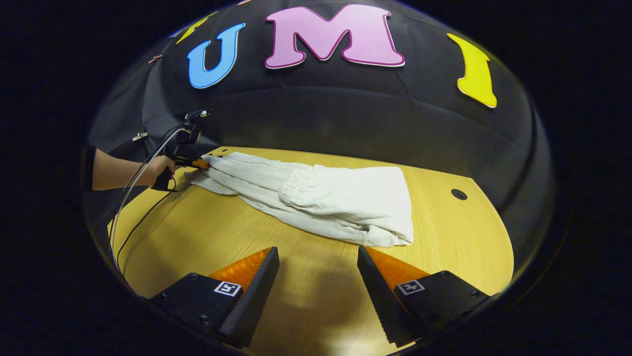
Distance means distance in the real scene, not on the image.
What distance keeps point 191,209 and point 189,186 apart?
128 mm

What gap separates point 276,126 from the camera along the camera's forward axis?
447 millimetres

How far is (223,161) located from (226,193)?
0.154 meters

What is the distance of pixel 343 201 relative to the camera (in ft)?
0.898

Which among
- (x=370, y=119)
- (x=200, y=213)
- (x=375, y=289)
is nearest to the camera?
(x=375, y=289)

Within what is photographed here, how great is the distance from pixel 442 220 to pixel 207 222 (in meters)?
0.467

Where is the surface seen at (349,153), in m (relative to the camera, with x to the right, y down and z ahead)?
(0.095, -0.095, 0.443)

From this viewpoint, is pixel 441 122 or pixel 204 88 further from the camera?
pixel 204 88

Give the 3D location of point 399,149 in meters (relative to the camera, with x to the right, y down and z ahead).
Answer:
(0.223, -0.099, 0.378)

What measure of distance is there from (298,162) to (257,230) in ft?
0.813

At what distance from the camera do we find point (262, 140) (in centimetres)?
50.6

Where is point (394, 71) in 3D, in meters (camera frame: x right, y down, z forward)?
(0.177, -0.284, 0.243)

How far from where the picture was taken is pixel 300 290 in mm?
155

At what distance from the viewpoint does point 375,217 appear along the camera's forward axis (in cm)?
23.8

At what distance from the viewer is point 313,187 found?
0.319m

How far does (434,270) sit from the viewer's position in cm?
15.1

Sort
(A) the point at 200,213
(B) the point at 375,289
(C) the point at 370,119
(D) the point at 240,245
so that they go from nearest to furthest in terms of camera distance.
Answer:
1. (B) the point at 375,289
2. (D) the point at 240,245
3. (A) the point at 200,213
4. (C) the point at 370,119

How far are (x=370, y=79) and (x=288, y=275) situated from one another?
450 millimetres

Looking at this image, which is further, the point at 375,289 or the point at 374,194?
the point at 374,194

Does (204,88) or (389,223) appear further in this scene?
(204,88)

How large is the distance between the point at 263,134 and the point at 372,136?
1.116ft

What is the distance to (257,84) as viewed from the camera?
34.3 cm

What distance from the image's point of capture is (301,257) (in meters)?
0.200
